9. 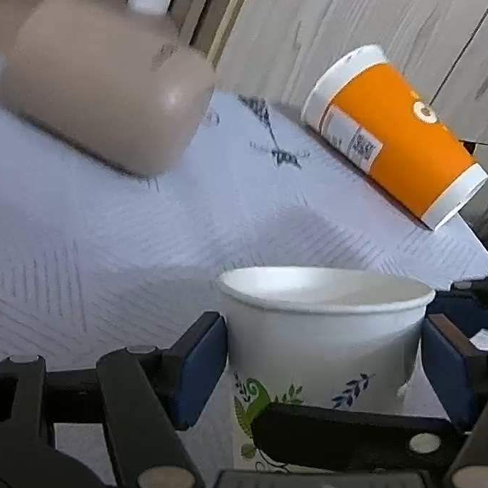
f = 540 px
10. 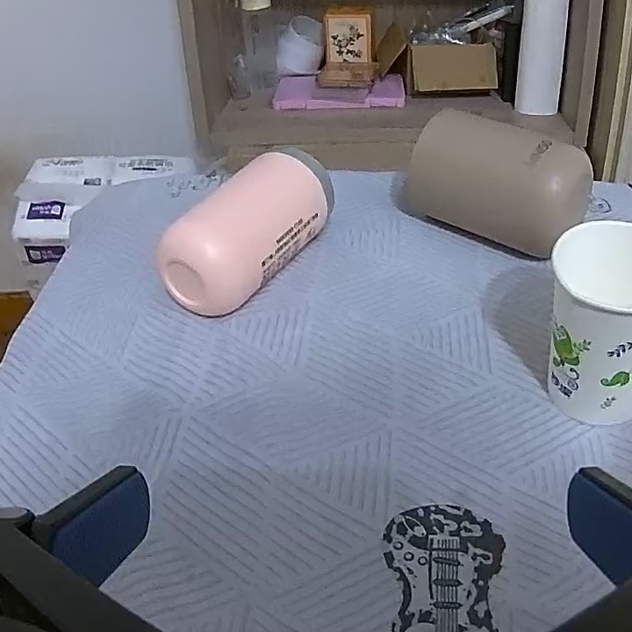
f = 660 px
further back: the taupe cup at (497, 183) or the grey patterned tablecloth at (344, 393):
the taupe cup
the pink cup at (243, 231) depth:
35 cm
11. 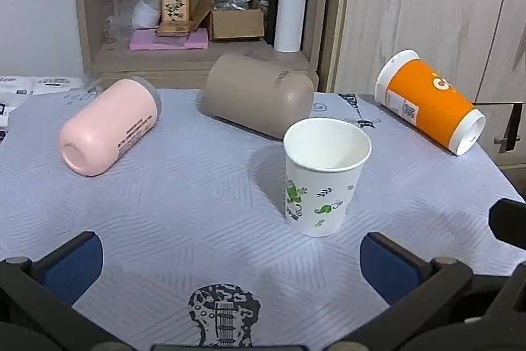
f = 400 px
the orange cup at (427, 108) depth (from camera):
43 cm
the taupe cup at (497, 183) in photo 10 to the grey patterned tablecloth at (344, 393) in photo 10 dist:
16 cm
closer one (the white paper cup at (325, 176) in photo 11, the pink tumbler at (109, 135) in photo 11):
the white paper cup
